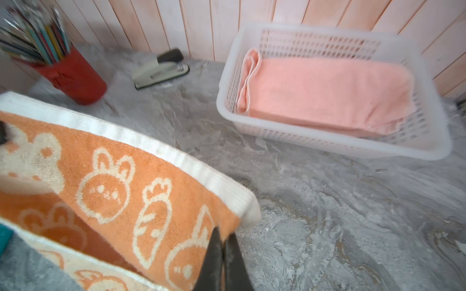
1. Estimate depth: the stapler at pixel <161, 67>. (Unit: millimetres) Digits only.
428
